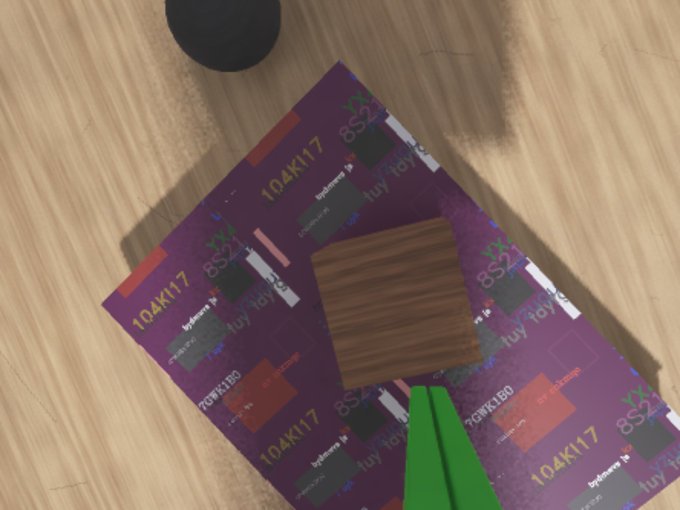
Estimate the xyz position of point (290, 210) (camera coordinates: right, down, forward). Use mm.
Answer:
(-18, -17, 195)

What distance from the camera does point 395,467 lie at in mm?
200

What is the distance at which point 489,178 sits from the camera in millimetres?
213

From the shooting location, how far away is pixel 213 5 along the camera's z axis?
17.9 cm

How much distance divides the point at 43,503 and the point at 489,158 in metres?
0.260

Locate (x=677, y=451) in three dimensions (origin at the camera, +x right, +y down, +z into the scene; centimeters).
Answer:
(12.1, 7.0, 18.5)

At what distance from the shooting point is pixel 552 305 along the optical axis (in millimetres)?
186

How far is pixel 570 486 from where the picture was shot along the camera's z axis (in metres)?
0.192

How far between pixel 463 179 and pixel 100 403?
0.193 metres

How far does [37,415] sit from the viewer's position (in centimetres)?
25.3

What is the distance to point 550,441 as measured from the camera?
0.628 feet

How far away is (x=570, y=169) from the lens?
20.9 centimetres

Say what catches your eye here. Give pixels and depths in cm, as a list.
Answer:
- book [349,447]: 20.2 cm
- block [397,304]: 15.2 cm
- ball [222,9]: 18.0 cm
